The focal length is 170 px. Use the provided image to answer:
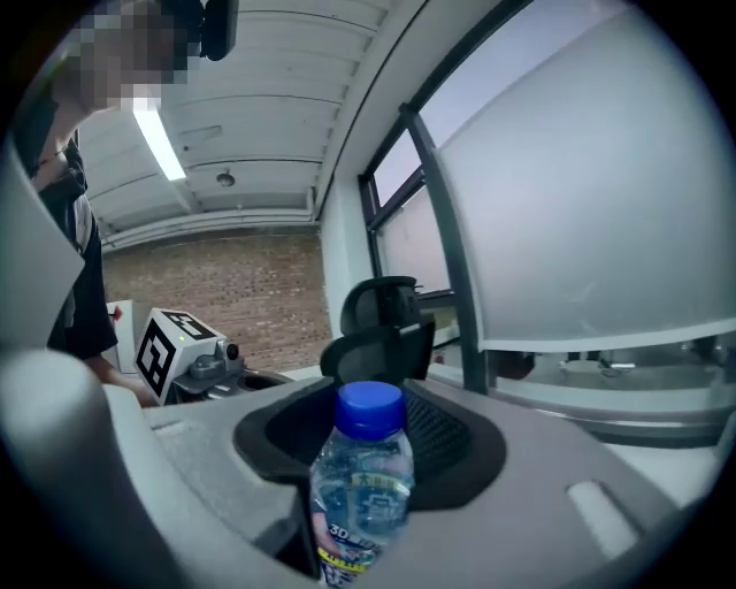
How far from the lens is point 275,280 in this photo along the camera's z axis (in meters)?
2.32

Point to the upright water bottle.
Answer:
(359, 489)

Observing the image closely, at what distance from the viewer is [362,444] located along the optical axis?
81 millimetres

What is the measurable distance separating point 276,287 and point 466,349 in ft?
7.86

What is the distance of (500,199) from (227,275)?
296.5 cm

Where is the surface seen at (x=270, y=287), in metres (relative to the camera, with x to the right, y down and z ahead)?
(-1.398, -0.116, 2.283)

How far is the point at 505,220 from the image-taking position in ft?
2.17

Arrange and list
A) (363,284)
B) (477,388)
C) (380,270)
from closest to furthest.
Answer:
(363,284) < (477,388) < (380,270)

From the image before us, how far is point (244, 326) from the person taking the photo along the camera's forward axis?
6.764 ft

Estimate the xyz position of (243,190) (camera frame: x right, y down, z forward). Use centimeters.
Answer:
(-172.8, -144.1, 187.0)

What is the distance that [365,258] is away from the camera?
169.0cm

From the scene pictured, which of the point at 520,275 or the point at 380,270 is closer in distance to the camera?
the point at 520,275

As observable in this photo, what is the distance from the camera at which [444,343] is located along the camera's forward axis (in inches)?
46.57

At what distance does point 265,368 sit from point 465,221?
2731 mm

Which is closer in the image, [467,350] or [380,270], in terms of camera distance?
[467,350]

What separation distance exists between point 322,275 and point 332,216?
0.97 meters

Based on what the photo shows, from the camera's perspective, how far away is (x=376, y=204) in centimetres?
175.7

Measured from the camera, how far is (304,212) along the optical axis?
2215 millimetres
